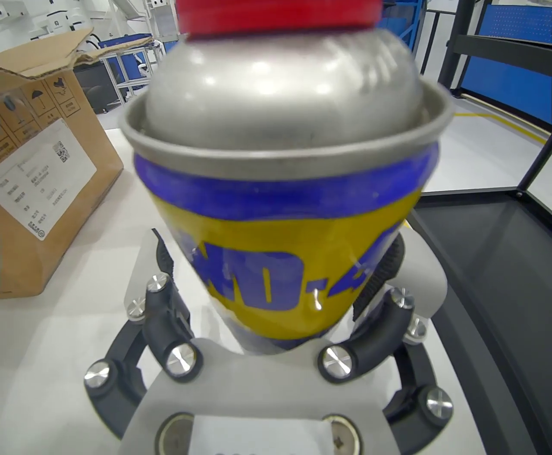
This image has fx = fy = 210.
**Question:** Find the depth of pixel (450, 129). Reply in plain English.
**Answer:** Pixel (450, 129) sits 177.1 cm from the camera.

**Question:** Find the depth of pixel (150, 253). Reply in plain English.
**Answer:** Pixel (150, 253) sits 9.9 cm from the camera.

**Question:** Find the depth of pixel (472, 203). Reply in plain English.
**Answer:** Pixel (472, 203) sits 51.8 cm from the camera.

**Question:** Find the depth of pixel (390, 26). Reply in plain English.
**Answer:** Pixel (390, 26) sits 207.0 cm from the camera.

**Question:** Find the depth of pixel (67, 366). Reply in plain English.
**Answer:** Pixel (67, 366) sits 14.4 cm from the camera.

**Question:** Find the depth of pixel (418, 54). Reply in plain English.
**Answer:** Pixel (418, 54) sits 225.3 cm from the camera.

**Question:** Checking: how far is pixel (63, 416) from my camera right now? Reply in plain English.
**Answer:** From the viewpoint of this photo, pixel (63, 416) is 12.2 cm away.

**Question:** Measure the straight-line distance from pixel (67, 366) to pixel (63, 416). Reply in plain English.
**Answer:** In the real scene, pixel (67, 366) and pixel (63, 416) are separated by 3.4 cm, point to point.

